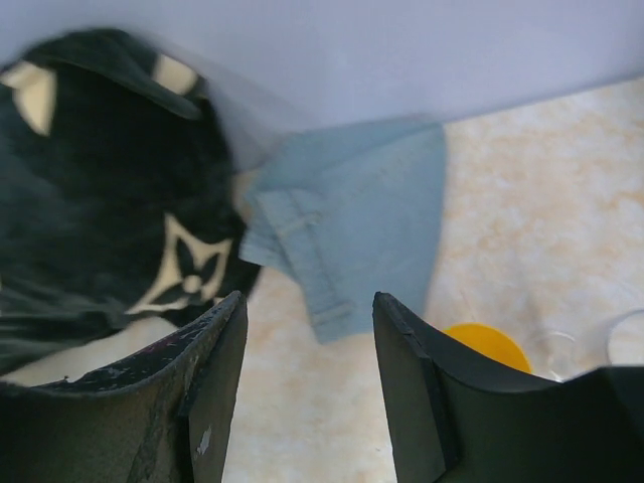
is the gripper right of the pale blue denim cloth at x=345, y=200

no

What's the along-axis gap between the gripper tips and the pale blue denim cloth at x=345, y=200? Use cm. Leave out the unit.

29.1

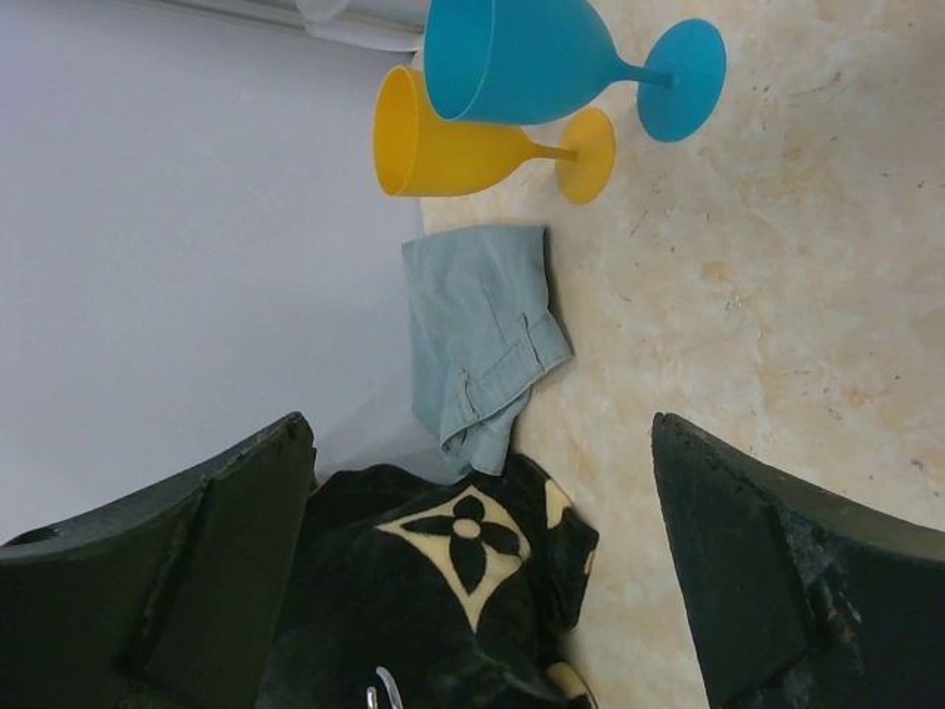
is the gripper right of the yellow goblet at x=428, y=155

yes

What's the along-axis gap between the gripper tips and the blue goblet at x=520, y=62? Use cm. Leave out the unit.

21.2

